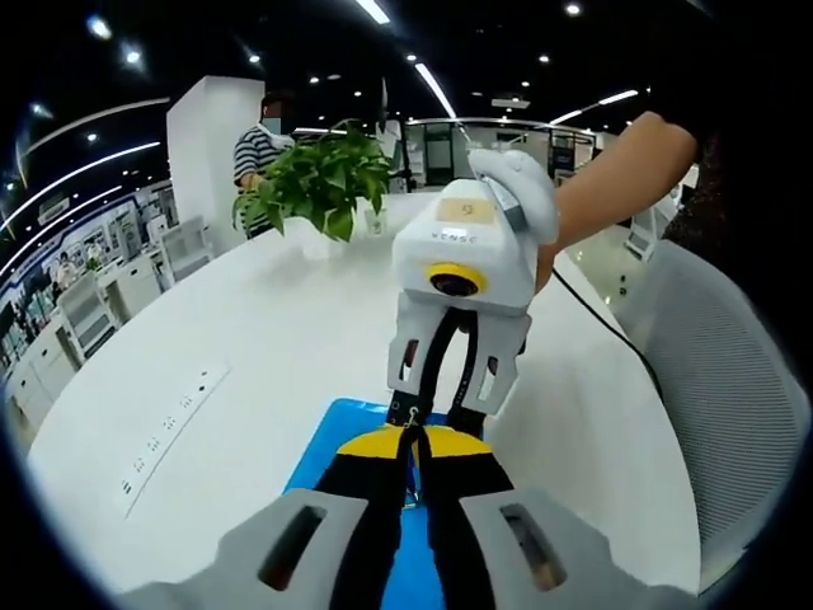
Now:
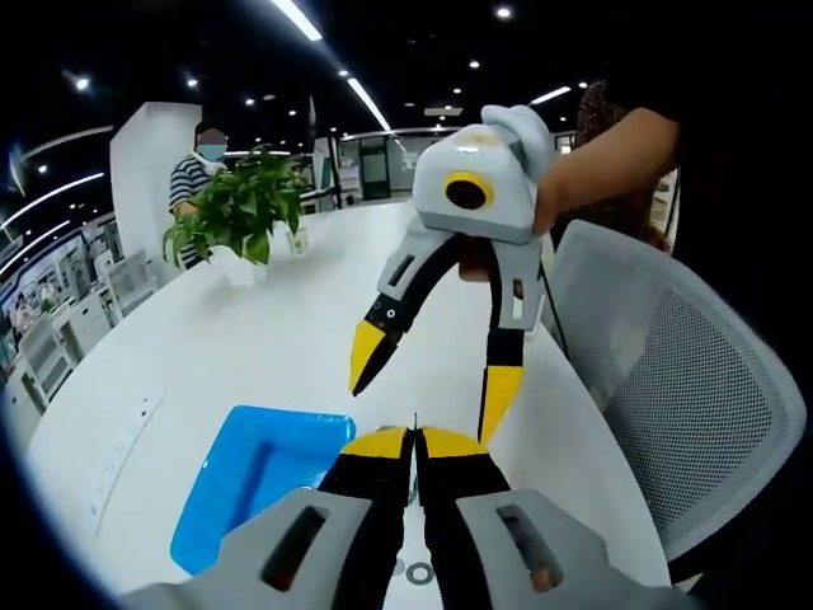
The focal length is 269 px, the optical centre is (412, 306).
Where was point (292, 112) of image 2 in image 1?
[358, 93]
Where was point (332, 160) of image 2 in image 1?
[403, 143]
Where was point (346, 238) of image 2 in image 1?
hidden
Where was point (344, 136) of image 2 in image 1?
[410, 120]
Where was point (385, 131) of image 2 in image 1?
[451, 118]
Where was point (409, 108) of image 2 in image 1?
[476, 97]
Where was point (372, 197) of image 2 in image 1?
[436, 183]
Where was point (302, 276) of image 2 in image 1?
[383, 257]
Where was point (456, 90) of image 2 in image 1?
[524, 83]
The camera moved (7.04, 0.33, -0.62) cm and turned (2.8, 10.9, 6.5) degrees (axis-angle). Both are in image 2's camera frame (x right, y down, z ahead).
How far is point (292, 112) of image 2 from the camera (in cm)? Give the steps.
Same point in image 1: (358, 93)
Lens distortion: too large to triangulate
Depth by eye ~ 353.6 cm
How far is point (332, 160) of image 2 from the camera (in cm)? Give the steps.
Same point in image 1: (403, 143)
Lens distortion: too large to triangulate
Depth by eye ~ 170.4 cm
